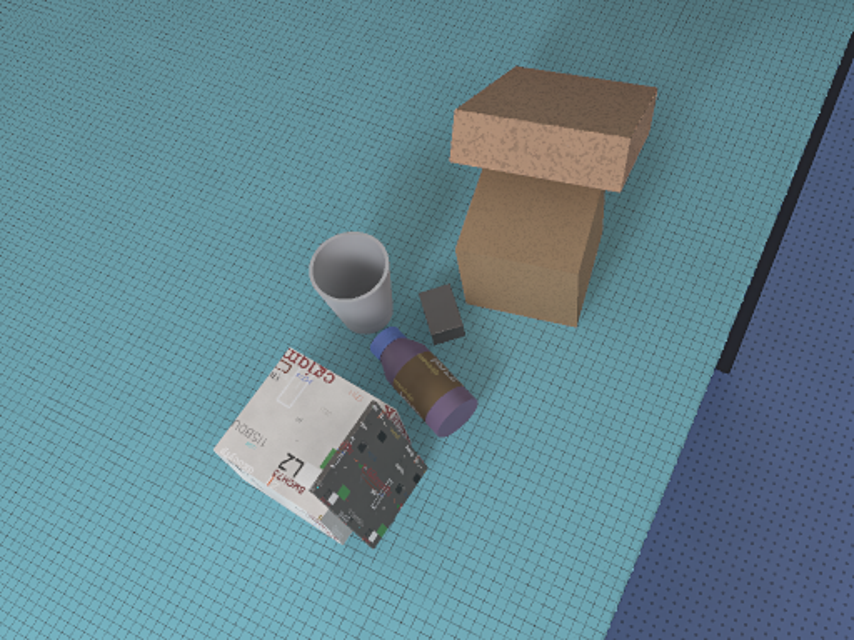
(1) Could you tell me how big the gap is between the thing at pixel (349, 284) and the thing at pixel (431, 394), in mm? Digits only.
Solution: 15
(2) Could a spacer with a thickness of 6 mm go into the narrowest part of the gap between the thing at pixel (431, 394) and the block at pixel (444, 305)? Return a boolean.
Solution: True
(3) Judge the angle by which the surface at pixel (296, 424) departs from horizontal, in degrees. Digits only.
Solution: 0
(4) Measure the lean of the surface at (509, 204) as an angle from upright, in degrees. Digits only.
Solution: 90
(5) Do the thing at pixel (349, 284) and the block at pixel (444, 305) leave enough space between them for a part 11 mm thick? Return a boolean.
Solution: True
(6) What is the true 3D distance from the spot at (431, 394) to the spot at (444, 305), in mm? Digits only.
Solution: 91
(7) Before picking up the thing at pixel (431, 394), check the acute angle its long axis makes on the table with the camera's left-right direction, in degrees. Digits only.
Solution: 50
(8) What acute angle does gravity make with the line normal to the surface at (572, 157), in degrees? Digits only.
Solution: 51
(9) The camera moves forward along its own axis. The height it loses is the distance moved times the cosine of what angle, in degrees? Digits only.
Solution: 27
